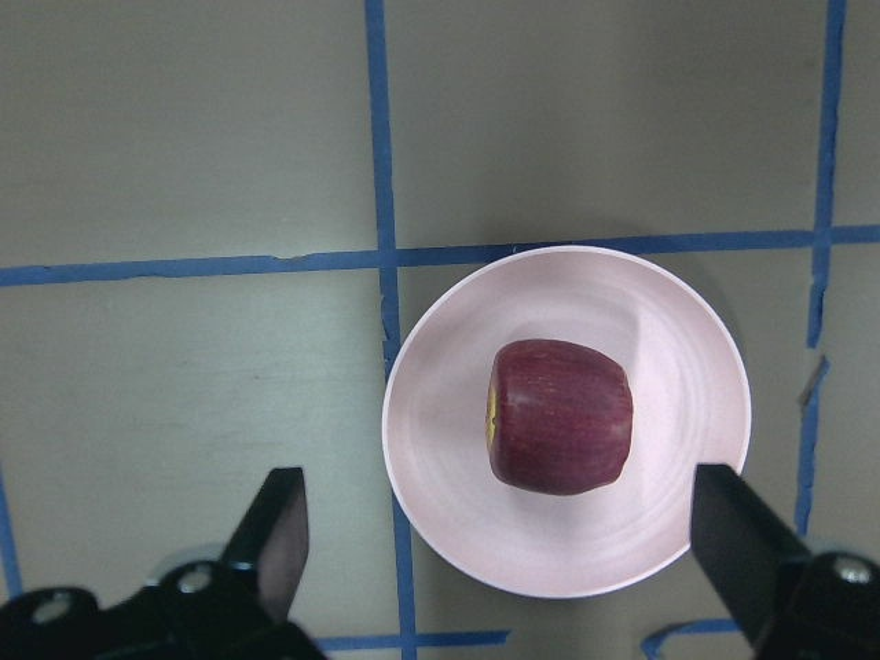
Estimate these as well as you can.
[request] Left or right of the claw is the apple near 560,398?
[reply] right
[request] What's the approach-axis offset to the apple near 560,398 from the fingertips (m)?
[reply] ~0.131 meters
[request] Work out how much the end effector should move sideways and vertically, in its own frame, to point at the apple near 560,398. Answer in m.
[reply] 0.035 meters to the right and 0.020 meters down
